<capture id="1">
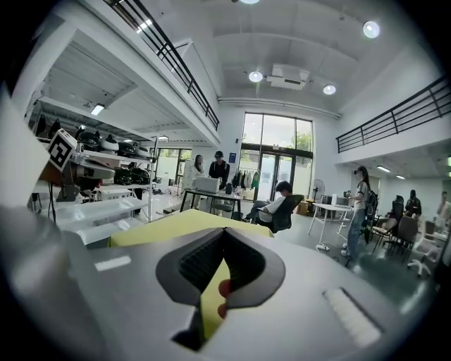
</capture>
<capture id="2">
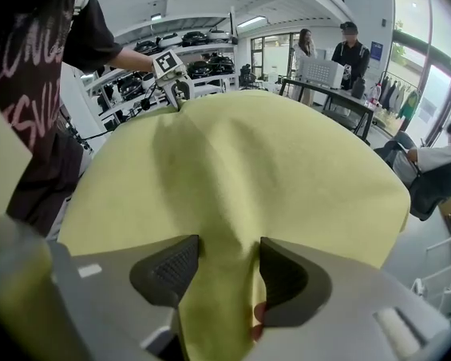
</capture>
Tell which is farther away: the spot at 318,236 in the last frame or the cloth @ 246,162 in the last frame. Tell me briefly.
the cloth @ 246,162 in the last frame

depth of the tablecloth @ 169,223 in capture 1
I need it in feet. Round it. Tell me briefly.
2 feet, roughly.

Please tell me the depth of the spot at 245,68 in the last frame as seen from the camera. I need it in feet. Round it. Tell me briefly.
12 feet, roughly.

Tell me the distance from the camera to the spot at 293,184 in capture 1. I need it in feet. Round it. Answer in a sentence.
I'd estimate 14 feet.

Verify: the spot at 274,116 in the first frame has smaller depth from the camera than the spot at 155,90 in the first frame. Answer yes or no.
No.

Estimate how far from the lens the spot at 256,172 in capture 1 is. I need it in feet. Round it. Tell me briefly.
Depth: 14 feet.

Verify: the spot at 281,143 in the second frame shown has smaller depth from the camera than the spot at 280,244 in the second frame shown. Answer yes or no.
No.

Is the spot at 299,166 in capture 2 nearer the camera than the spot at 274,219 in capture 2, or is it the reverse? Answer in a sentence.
The spot at 274,219 in capture 2 is closer to the camera.

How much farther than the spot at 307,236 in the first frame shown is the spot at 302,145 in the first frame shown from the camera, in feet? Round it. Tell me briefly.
Something like 8 feet.

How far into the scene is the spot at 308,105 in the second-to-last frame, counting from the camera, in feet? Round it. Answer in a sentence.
I'd estimate 12 feet.

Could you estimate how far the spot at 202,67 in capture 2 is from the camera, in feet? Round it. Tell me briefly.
Depth: 4 feet.

